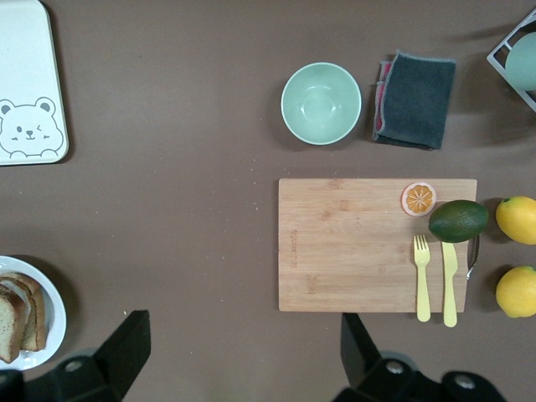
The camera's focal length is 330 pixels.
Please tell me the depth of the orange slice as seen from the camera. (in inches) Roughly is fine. 21
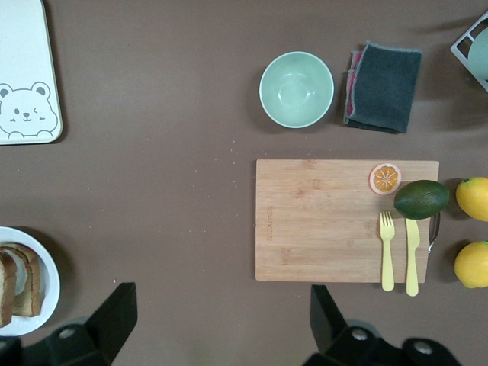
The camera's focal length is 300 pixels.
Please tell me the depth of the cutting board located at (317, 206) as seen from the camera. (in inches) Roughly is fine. 22
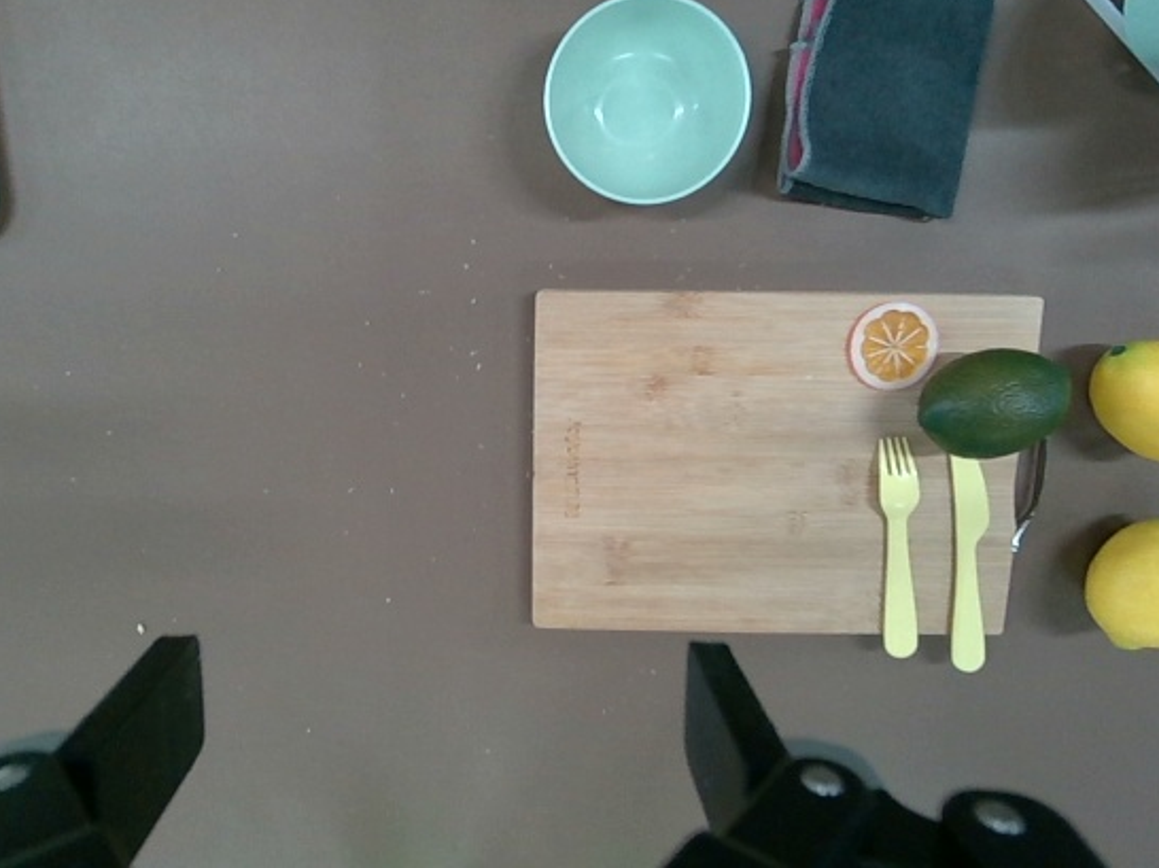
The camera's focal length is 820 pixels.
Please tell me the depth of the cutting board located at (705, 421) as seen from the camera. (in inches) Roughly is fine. 22
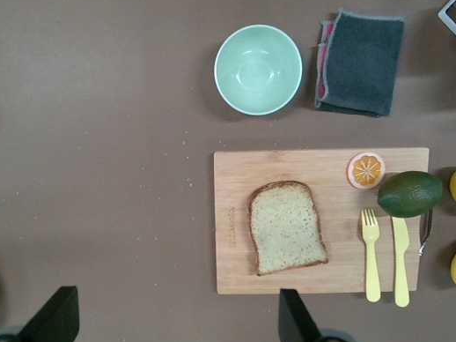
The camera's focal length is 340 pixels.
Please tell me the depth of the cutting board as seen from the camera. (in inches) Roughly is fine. 21
